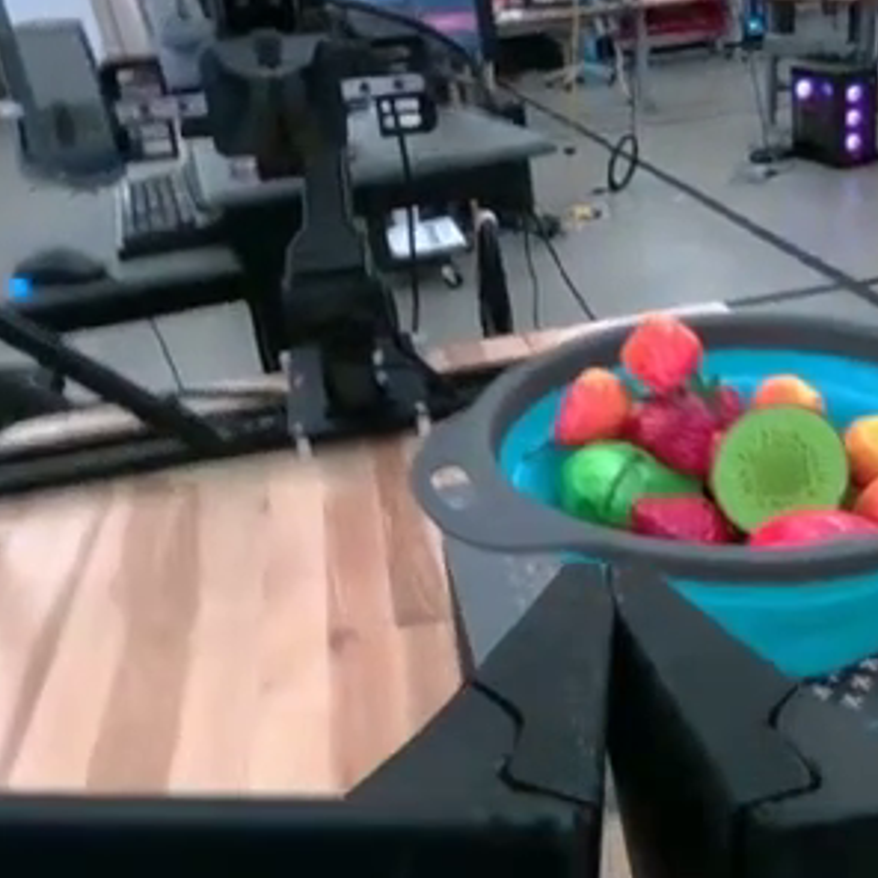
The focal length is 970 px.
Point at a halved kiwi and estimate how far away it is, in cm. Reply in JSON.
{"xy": [781, 464], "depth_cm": 35.1}
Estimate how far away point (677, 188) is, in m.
5.044
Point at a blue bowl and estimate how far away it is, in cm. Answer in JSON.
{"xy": [820, 606], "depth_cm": 30.0}
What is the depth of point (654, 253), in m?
4.114
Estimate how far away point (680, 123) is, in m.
5.826
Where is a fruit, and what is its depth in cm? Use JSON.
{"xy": [594, 404], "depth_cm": 39.6}
